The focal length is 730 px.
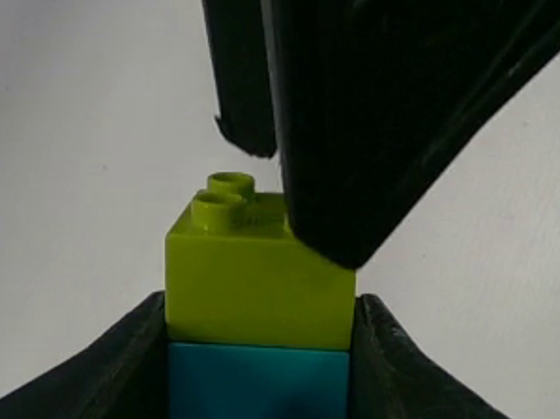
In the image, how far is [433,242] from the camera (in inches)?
15.23

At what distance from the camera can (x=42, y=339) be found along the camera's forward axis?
0.458m

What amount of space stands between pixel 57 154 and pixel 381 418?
462 millimetres

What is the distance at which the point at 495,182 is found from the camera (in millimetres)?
386

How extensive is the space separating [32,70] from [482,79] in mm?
517

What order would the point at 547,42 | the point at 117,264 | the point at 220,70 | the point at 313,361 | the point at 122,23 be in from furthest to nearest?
the point at 122,23
the point at 117,264
the point at 220,70
the point at 313,361
the point at 547,42

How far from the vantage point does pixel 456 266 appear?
1.237ft

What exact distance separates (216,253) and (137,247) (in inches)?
13.68

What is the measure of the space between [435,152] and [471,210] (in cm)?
29.8

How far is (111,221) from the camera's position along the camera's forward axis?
1.551 ft

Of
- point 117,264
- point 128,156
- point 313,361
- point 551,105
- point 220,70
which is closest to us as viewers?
point 313,361

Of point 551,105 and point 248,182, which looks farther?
point 551,105

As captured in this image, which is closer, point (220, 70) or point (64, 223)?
point (220, 70)

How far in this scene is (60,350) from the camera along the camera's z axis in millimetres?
450

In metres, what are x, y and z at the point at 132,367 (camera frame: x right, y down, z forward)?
(-0.021, 0.022, 0.103)

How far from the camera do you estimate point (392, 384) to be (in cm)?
9.5

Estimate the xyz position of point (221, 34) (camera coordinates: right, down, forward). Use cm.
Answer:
(-1.3, -3.8, 16.0)

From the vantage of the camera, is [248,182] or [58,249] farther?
[58,249]

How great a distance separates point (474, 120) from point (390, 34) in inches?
0.66

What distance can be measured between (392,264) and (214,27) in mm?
252

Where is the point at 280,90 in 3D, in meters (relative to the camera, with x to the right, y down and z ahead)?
(0.000, -0.016, 0.097)

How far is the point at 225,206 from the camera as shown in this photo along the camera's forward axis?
12.0 centimetres

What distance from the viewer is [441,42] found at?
9.3 centimetres
